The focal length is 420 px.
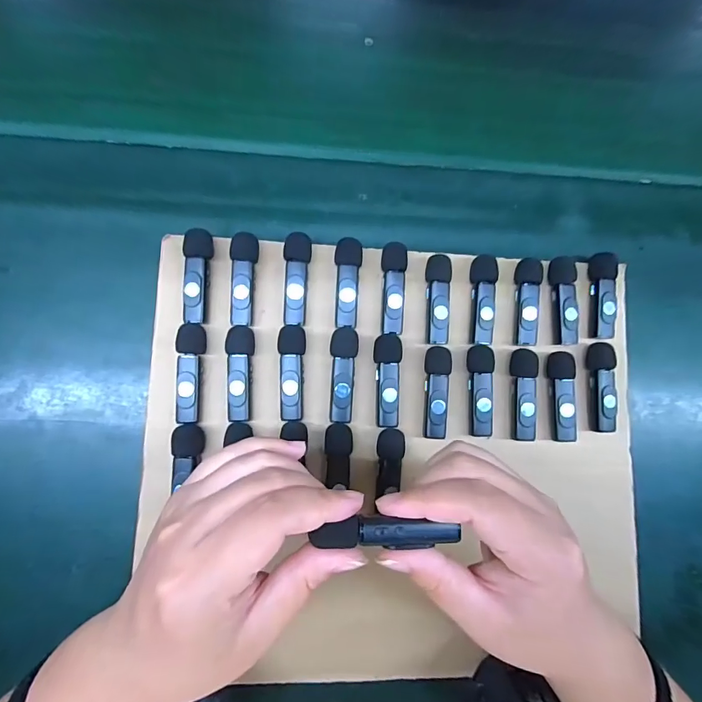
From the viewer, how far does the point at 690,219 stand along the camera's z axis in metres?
0.35

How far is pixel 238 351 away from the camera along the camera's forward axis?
0.28 metres

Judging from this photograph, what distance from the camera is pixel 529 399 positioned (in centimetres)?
29.6

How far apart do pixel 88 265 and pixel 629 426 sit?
0.41 m

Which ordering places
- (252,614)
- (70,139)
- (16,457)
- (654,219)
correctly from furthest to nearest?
(654,219) → (70,139) → (16,457) → (252,614)

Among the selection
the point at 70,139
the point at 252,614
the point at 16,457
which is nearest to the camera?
the point at 252,614

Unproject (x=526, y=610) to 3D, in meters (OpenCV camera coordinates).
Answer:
(0.074, 0.109, 0.175)

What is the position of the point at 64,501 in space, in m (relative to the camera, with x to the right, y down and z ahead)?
(-0.196, 0.103, 0.284)

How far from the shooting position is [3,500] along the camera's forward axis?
283mm

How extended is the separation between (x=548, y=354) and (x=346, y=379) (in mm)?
153

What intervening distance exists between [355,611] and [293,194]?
0.999 ft

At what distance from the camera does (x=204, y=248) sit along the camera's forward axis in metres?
0.29

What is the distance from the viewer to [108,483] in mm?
285

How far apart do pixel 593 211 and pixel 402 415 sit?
0.751 ft

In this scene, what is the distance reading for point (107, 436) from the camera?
0.28m

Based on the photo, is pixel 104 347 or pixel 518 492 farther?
pixel 104 347

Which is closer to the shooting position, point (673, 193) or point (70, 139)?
point (70, 139)

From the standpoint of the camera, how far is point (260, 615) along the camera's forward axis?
0.17 m

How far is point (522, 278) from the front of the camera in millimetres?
311

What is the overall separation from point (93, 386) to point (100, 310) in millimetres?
53

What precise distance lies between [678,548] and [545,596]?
230mm

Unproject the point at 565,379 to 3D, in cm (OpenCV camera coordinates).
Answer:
(15.9, 2.1, 30.8)

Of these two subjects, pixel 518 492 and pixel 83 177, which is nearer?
pixel 518 492
